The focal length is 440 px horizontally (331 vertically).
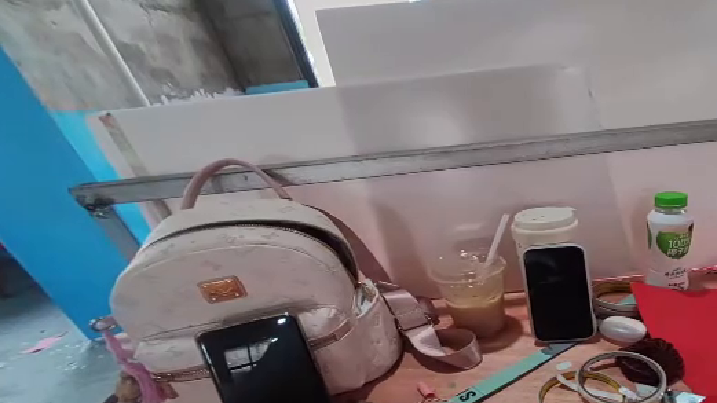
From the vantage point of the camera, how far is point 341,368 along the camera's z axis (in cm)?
44.0

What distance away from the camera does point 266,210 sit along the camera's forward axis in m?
0.53

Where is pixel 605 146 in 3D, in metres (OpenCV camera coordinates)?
(0.280, -0.093, 0.464)

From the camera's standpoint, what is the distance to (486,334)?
1.673 ft

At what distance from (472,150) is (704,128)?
292 millimetres

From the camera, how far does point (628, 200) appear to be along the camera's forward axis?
55.3cm

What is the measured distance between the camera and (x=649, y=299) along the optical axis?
0.49m

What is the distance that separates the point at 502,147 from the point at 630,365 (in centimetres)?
36.2

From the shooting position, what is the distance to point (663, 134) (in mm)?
448

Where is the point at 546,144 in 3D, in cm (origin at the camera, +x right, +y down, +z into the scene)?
(21.7, -9.6, 49.7)

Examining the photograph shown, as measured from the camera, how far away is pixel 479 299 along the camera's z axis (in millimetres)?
497

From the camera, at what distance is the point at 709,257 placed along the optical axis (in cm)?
54.1

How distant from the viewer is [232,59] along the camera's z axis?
3.87 metres

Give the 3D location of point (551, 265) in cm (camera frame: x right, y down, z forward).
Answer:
(35.6, 16.1, 77.2)
